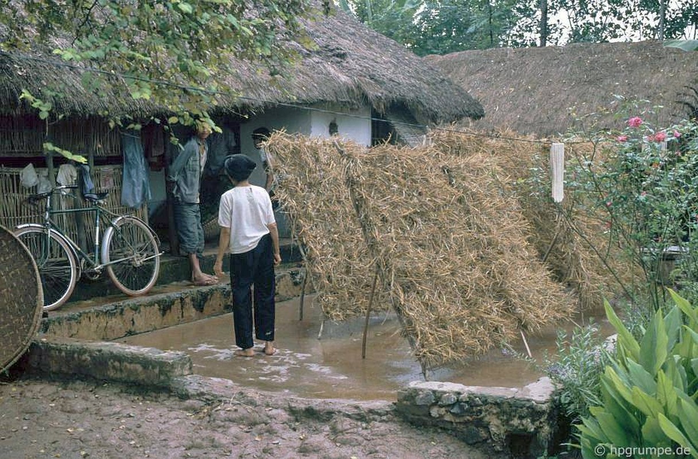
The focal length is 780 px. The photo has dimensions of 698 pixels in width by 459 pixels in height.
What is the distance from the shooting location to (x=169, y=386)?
5.00m

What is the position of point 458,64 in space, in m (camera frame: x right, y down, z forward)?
(2.51, -3.76, 17.72)

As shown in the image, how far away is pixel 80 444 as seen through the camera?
4.44 m

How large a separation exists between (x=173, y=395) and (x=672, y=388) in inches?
125

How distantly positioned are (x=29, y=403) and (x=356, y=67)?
708cm

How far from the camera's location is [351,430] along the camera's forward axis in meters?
4.42

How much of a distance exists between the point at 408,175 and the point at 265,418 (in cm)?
253

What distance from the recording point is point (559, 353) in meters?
4.53

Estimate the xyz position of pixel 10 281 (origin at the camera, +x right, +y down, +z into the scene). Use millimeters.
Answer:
(-2477, 384, 5680)

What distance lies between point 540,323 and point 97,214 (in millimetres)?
4335

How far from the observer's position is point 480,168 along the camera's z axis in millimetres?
7137

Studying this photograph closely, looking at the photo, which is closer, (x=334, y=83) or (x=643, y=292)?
(x=643, y=292)

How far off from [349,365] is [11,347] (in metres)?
2.52

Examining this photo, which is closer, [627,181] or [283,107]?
[627,181]

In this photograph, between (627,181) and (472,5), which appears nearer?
(627,181)

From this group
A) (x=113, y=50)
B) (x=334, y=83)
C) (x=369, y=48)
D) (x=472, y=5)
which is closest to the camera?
(x=113, y=50)

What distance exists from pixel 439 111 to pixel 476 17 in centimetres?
1080

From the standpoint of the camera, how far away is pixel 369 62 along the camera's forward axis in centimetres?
1162

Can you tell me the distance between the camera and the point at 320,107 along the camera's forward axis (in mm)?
10812

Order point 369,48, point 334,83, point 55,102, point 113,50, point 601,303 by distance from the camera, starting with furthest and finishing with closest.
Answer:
point 369,48 > point 334,83 > point 601,303 > point 55,102 > point 113,50

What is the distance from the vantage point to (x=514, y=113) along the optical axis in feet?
50.8

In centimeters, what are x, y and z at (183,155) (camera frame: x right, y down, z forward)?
(-173, -78, 814)

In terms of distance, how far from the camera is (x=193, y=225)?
327 inches
